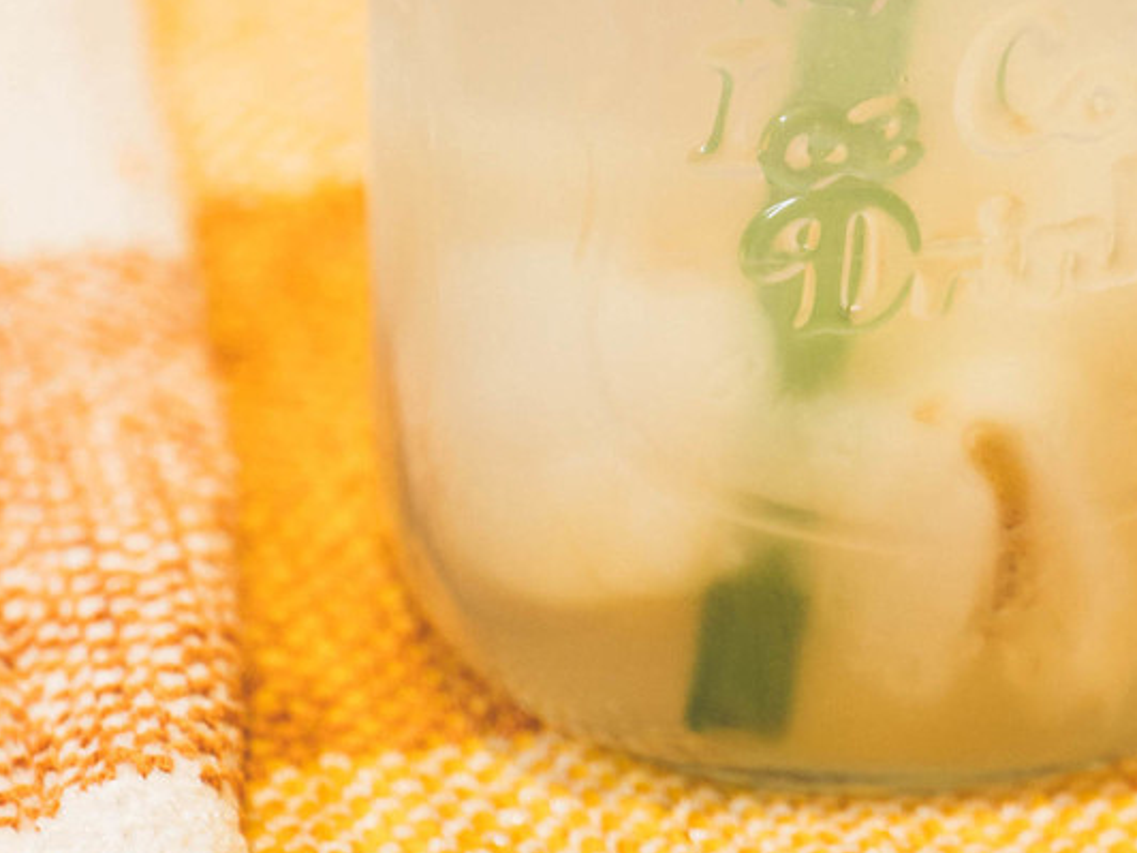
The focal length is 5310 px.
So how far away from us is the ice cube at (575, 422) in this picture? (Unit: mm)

388 millimetres.

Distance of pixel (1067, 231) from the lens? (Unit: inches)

15.0 inches.

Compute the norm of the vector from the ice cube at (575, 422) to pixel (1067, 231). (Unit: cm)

4.0 centimetres.

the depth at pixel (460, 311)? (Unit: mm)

393 millimetres.

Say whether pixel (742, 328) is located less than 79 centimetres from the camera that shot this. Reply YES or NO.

YES.

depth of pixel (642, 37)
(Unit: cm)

37.8 centimetres.

